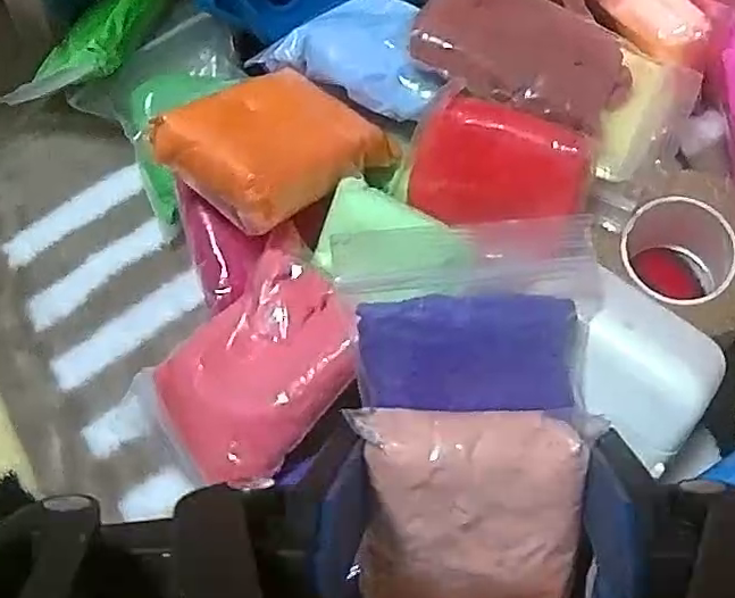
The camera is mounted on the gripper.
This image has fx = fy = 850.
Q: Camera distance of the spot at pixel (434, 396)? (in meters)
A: 0.142 meters.
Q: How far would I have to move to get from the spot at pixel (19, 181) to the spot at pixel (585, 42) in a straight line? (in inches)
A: 7.0 inches.
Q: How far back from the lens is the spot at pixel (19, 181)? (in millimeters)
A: 254 millimeters.
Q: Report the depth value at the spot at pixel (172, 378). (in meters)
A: 0.190 meters.
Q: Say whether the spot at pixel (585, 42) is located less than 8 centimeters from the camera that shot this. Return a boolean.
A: False
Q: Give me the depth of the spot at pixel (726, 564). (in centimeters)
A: 7.4 centimeters.
